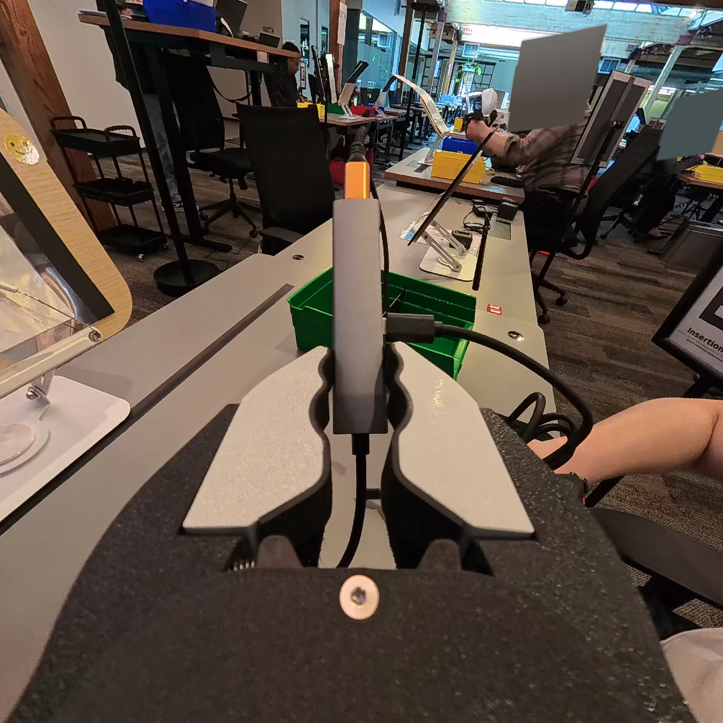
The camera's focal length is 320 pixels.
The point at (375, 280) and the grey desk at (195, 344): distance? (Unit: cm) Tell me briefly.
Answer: That's roughly 53.2 cm.
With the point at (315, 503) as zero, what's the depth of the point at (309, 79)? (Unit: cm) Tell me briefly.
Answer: The point at (309, 79) is 372.5 cm farther back.
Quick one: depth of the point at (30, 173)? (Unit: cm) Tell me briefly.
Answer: The camera is 32.3 cm from the point at (30, 173).
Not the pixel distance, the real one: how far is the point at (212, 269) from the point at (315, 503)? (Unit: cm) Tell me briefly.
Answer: ~237.9 cm
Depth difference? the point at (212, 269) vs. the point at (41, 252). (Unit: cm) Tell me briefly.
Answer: Roughly 182.1 cm farther from the camera.
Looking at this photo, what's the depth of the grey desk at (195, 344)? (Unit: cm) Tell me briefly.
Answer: Roughly 57.6 cm.
